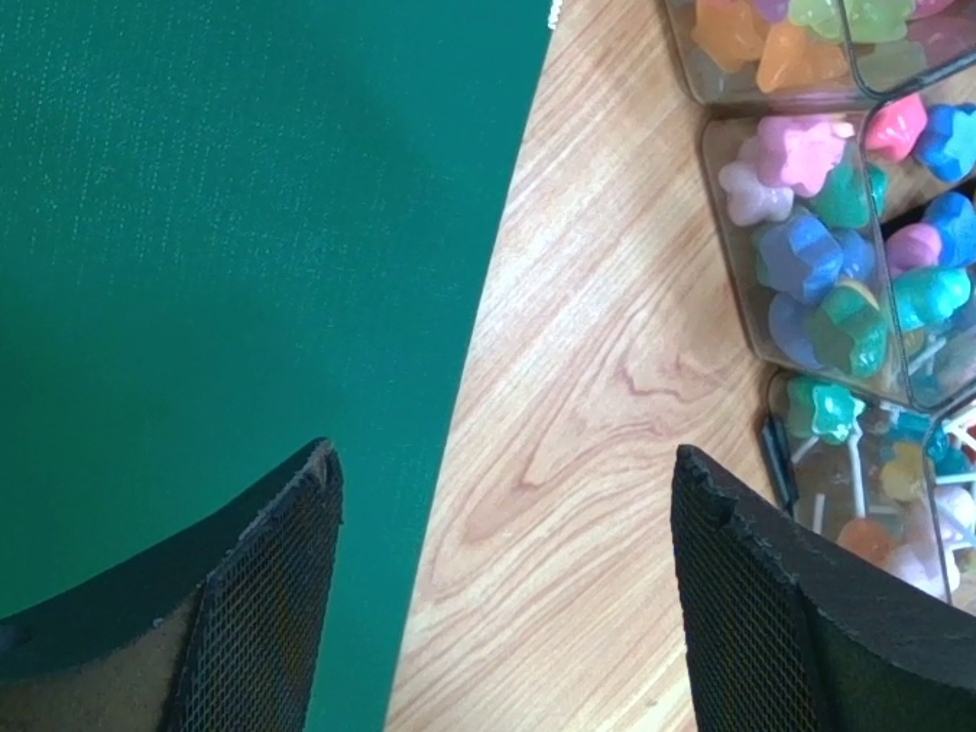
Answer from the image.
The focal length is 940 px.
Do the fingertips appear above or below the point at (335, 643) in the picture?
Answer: above
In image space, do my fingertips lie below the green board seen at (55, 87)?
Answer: yes
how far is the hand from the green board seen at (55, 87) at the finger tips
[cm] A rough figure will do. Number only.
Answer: 11
